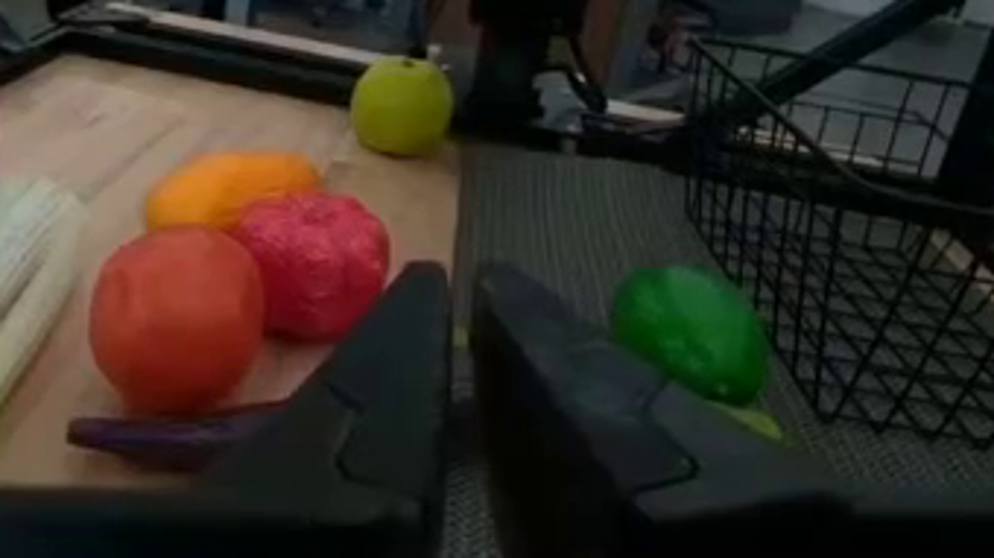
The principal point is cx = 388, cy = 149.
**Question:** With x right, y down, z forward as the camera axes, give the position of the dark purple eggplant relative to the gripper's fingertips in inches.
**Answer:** (-3.4, 3.5, 9.2)

